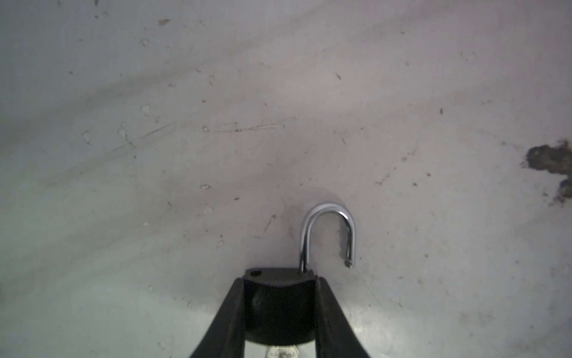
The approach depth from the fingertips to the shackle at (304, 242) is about 13 millimetres.
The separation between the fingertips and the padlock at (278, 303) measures 9 millimetres.
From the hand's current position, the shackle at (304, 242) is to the right.
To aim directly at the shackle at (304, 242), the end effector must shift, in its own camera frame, up.
